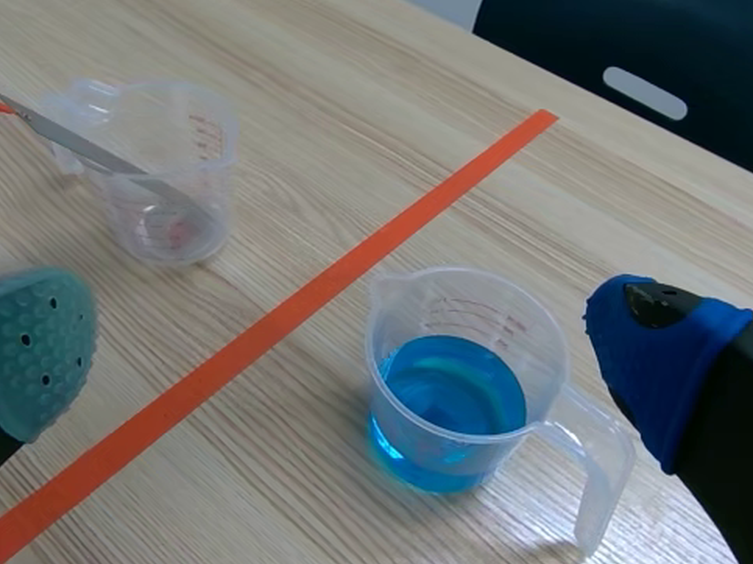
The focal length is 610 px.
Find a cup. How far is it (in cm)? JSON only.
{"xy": [468, 357], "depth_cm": 33.5}
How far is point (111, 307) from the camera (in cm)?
37.1
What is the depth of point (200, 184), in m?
0.34
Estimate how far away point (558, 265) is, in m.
0.44
